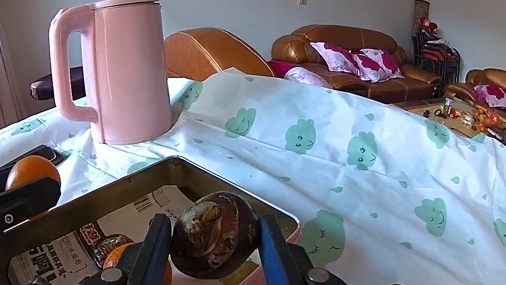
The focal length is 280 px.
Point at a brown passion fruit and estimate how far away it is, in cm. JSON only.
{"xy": [214, 237], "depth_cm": 10.5}
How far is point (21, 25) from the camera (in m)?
1.718
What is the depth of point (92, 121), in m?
0.383
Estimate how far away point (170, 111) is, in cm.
44.9
